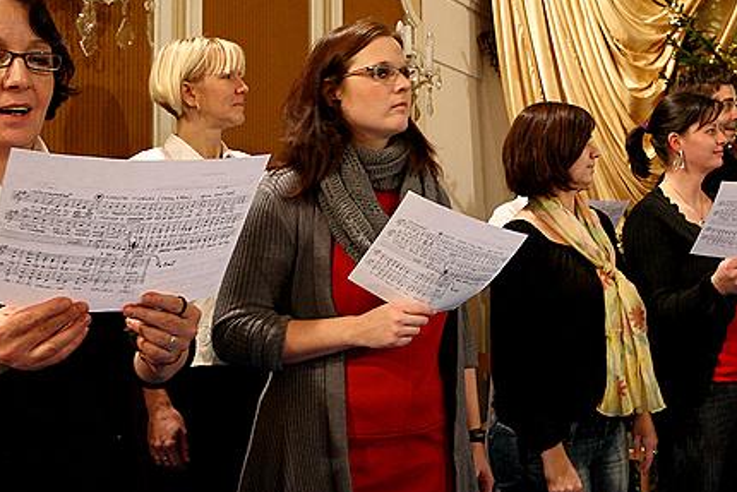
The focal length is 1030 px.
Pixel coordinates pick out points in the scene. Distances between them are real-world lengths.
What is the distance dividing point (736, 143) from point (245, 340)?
11.2 ft

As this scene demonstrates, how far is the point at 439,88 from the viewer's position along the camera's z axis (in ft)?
16.7

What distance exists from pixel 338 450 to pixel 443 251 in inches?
15.0

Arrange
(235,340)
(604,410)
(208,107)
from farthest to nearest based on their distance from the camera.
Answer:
(208,107)
(604,410)
(235,340)

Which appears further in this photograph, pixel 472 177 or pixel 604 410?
pixel 472 177

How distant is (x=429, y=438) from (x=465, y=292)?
11.2 inches

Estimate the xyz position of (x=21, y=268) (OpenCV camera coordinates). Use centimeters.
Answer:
(-37, 2, 114)

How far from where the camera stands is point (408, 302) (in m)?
1.65

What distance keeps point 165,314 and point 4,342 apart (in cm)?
19

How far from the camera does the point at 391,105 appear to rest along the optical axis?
1860mm

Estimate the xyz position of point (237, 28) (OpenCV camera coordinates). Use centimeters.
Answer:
(-43, -73, 345)

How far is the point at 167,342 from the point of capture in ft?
4.35

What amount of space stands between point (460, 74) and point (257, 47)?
1983mm

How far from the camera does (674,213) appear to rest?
8.26ft

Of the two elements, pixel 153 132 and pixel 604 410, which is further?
pixel 153 132

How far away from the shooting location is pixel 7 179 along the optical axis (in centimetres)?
109

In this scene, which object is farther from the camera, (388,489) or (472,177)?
(472,177)

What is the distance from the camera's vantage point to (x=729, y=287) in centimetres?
229

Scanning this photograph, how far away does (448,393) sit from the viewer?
6.09 feet

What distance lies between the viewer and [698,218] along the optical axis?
2.58m

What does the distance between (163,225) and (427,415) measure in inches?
30.0

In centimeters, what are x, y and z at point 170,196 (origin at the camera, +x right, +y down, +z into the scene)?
(-22, -6, 119)

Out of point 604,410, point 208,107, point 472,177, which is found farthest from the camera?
point 472,177
